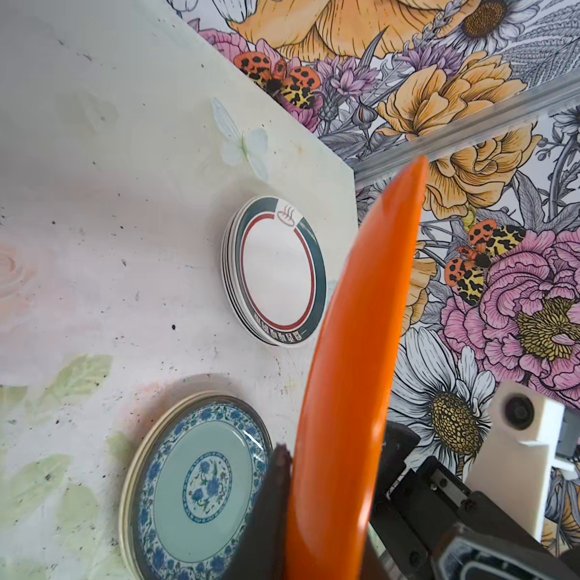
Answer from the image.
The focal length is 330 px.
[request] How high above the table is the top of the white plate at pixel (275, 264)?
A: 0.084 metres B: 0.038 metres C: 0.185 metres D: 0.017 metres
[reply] B: 0.038 metres
